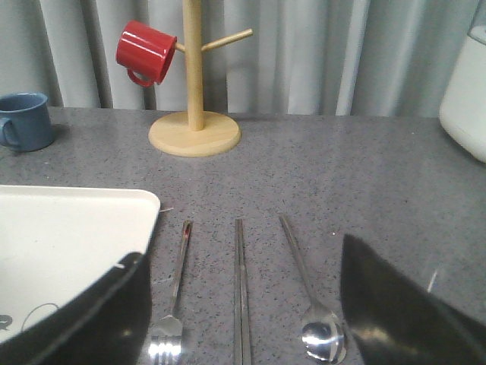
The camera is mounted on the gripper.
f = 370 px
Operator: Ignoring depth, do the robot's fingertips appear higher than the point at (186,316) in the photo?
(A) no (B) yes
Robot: B
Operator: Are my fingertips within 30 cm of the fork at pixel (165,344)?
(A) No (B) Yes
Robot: B
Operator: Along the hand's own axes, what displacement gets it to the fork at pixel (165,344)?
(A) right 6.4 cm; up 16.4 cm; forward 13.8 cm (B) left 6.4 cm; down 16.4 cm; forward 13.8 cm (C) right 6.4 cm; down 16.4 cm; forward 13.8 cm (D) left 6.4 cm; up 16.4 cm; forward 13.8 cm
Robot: B
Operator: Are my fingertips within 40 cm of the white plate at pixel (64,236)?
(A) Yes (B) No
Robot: A
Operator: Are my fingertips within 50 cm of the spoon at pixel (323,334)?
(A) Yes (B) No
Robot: A
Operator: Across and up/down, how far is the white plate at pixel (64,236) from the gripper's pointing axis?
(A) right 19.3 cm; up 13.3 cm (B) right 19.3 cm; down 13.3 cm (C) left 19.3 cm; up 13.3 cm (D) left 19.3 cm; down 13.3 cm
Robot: D
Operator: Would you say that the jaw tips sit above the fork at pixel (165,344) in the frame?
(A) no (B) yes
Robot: B
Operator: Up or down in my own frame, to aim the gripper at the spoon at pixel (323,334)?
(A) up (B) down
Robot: B
